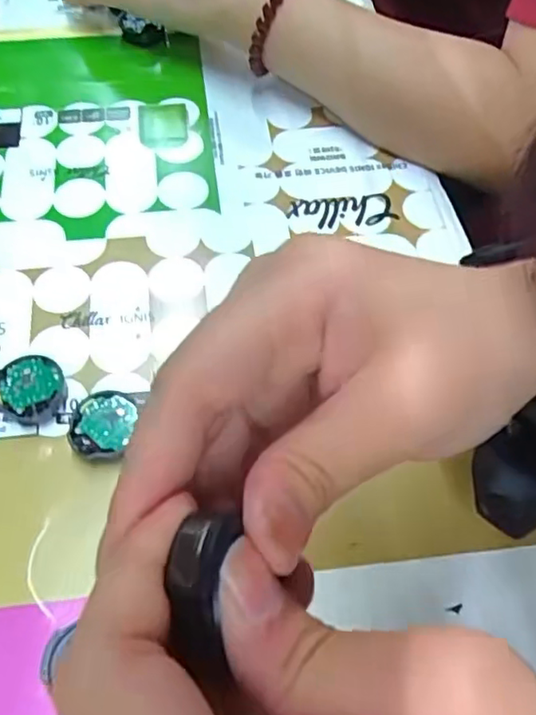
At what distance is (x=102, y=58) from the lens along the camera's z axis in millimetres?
394

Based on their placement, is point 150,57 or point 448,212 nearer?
point 448,212

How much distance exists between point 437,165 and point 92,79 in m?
0.221

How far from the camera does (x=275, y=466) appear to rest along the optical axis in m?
0.125

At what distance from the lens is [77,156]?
1.142 feet

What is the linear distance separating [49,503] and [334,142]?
0.816 ft

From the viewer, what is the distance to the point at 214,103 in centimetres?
37.4

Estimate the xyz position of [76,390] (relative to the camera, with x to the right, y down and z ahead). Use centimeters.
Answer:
(-8.6, 1.5, 27.7)

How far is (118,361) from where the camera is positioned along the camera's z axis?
11.24 inches

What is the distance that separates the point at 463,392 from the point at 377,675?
0.059 m

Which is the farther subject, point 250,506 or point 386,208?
point 386,208

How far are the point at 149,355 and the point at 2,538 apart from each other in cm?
9.8

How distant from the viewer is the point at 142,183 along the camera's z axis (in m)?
0.337

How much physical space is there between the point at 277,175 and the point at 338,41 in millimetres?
79

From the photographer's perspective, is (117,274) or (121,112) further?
(121,112)

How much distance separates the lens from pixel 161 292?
0.996 feet

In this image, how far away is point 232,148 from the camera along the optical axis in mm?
353

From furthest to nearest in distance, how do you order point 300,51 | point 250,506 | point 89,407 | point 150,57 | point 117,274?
point 150,57, point 300,51, point 117,274, point 89,407, point 250,506

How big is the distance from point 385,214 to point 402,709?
281 mm

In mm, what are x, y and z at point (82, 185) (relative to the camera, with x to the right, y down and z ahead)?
(-102, -95, 335)

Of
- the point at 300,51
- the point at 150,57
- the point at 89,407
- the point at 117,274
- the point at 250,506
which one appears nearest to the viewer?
the point at 250,506

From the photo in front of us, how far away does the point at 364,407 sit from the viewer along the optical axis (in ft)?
0.421

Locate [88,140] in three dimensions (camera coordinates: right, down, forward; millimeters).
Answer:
(-105, -127, 354)
